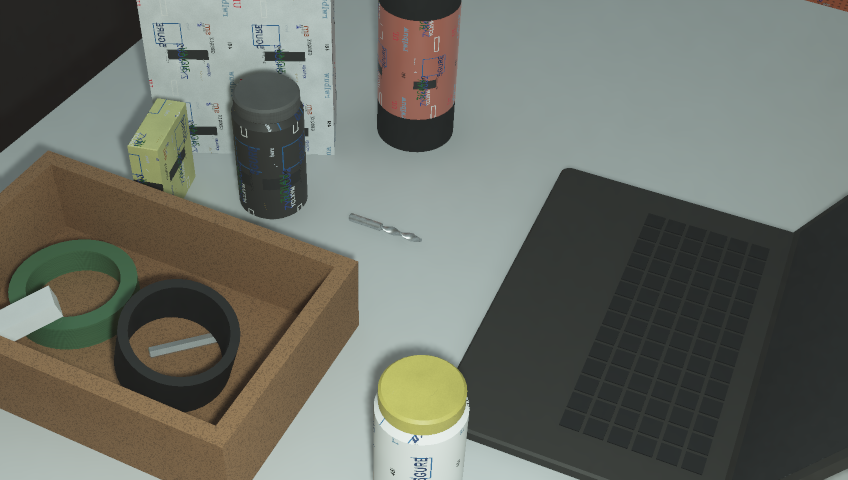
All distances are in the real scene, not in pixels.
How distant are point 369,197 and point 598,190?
0.214 metres

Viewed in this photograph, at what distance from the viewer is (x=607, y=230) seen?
1044 millimetres

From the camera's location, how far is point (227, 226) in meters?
0.939

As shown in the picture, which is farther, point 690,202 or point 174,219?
point 690,202

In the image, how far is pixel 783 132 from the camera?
117.6 cm

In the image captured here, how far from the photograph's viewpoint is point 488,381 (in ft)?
2.995

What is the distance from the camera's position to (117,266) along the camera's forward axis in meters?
0.969

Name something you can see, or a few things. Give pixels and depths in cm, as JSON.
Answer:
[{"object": "jar", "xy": [420, 421], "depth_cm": 73.6}]

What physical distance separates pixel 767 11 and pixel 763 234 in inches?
15.76

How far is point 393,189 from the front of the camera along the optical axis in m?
1.092

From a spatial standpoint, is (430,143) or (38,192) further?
(430,143)

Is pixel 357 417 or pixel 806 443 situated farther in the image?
pixel 357 417

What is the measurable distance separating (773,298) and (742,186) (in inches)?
6.29

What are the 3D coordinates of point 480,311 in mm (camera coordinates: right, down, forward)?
(48, 61, 983)

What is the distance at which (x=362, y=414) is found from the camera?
2.954 ft

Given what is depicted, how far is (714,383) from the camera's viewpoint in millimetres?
918

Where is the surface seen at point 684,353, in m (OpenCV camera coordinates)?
(0.211, 0.092, 0.940)

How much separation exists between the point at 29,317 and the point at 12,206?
109 millimetres
